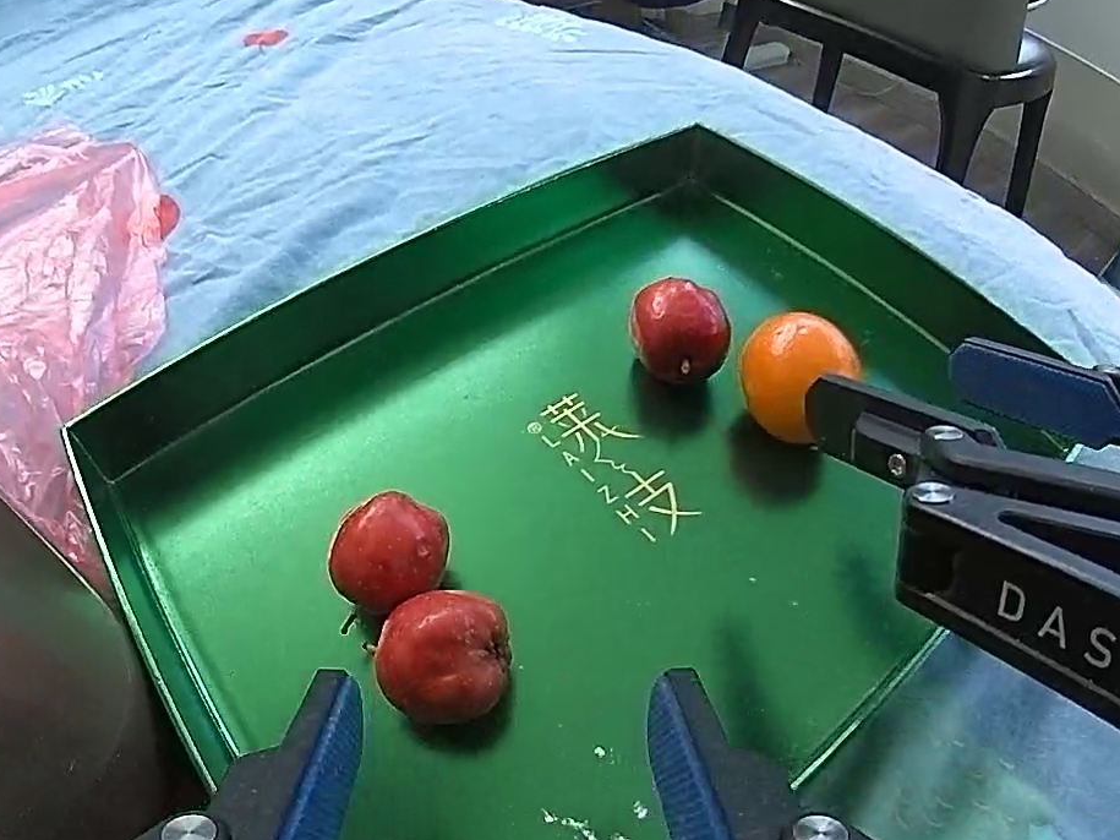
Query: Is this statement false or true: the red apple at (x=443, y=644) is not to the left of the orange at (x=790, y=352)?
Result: False.
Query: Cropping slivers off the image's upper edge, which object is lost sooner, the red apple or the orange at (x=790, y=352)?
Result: The orange.
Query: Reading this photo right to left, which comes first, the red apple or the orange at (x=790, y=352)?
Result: The orange.
